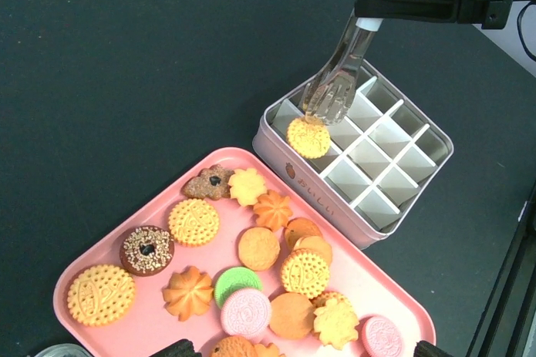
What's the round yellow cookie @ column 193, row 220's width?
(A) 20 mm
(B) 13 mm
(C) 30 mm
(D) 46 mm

(D)

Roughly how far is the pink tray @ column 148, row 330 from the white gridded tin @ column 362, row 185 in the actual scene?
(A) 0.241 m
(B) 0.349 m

(A)

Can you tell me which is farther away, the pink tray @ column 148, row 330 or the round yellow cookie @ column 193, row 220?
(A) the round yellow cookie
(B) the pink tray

(A)

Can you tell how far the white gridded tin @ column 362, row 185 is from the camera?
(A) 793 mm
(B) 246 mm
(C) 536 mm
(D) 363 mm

(D)

